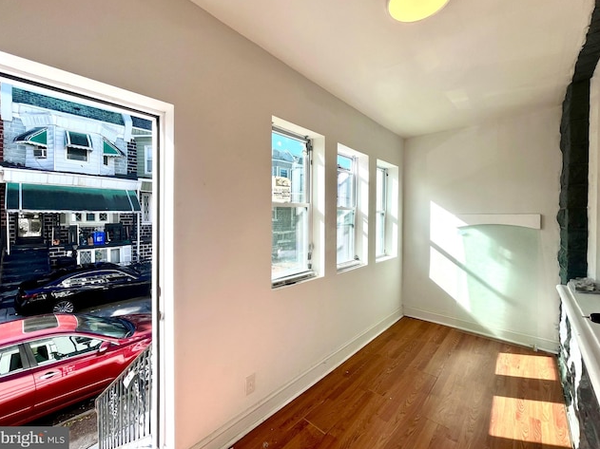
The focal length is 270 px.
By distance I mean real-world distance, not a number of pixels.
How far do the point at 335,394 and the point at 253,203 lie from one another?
1.70 metres

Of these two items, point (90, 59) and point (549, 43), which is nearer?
point (90, 59)

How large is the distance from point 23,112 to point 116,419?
5.46 feet

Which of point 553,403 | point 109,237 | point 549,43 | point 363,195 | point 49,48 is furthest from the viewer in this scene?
point 363,195

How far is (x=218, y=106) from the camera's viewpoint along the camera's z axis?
1605 mm

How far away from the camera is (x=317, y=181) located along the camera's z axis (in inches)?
98.7

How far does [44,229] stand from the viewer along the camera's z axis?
3.95 ft

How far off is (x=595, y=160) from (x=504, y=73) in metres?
1.02

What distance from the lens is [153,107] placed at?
1.40m

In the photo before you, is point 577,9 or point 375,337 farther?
point 375,337

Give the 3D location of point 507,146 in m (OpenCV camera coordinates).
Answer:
(2.39, -0.90, 3.11)

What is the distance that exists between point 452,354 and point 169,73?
3.49m

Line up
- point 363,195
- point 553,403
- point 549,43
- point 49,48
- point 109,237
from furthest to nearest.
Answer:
point 363,195 → point 553,403 → point 549,43 → point 109,237 → point 49,48

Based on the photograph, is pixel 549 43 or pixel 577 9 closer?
pixel 577 9

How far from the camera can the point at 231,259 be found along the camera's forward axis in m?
1.71

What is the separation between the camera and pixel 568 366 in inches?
80.7

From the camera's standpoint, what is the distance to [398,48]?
1.83m

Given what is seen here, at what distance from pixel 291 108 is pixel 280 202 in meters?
0.75

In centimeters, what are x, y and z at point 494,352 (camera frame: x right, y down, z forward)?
(212, 139, 293)

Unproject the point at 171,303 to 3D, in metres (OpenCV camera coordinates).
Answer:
(-0.68, 0.42, 1.43)

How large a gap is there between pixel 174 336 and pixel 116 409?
0.63 metres

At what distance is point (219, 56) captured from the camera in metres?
1.60

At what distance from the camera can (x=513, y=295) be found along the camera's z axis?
10.3ft
